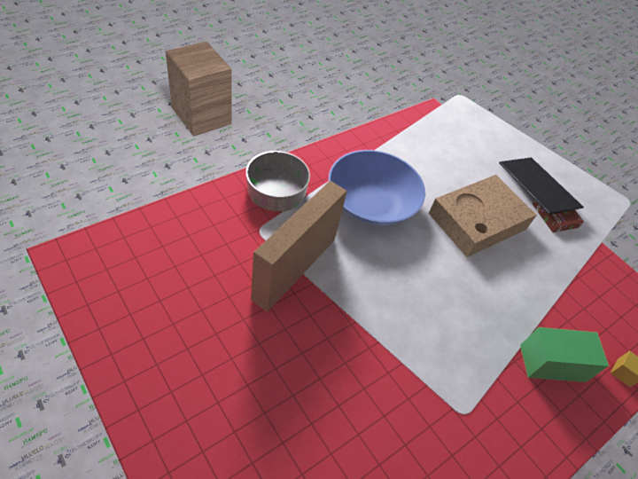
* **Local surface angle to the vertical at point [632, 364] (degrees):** 89 deg
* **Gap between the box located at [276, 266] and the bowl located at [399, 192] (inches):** 1.1 inches
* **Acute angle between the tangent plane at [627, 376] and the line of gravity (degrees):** 0 deg
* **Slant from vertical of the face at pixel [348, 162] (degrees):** 29 deg
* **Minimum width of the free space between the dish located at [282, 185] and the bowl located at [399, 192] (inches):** 1.1 inches
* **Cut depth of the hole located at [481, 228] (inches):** 0.6 inches
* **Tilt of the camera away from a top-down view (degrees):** 38 deg
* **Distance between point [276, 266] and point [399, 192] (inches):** 12.0 inches
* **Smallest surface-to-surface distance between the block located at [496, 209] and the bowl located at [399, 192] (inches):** 0.7 inches
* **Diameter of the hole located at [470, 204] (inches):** 1.8 inches
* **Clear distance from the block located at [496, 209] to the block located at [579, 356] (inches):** 5.9 inches
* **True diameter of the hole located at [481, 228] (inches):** 0.8 inches
